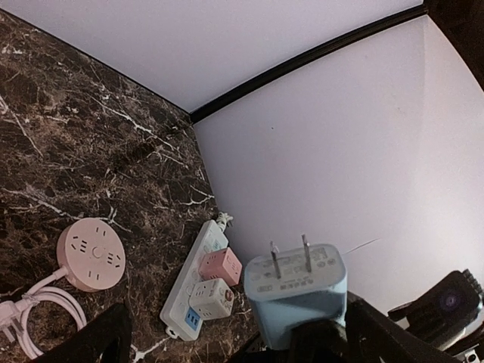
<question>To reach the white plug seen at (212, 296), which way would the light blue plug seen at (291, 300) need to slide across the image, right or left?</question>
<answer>Left.</answer>
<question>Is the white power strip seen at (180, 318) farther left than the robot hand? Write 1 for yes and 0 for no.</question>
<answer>1</answer>
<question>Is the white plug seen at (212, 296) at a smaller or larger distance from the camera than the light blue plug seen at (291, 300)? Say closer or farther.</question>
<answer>Farther.</answer>
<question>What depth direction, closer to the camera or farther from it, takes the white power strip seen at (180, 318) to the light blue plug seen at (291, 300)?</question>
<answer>Closer.</answer>
